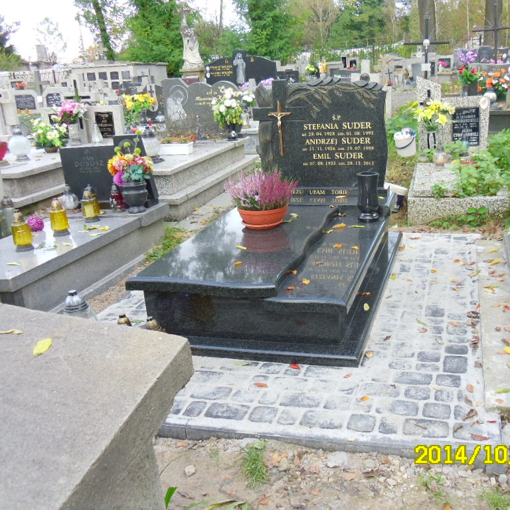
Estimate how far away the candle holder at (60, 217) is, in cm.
360.5
